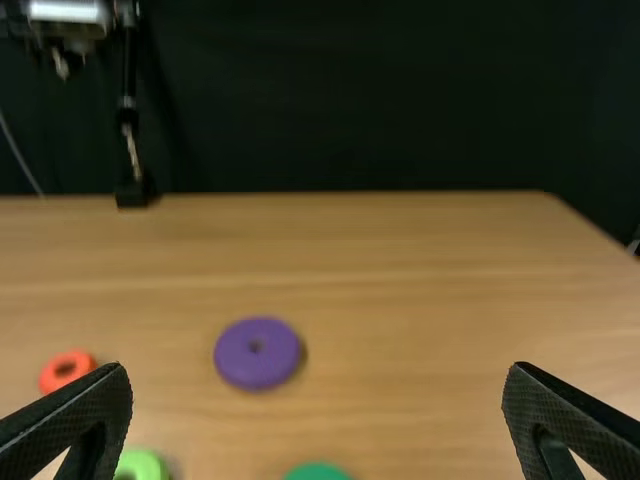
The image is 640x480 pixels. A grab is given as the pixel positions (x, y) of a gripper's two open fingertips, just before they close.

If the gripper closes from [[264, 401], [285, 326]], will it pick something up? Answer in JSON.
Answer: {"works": true}

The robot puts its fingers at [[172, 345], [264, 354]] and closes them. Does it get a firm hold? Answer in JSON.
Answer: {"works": false, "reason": "finger_hits_object"}

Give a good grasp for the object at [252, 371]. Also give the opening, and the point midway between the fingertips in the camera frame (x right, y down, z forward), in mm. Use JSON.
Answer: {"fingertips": [[208, 363], [306, 351]], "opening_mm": 90, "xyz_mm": [-51, 107, 357]}

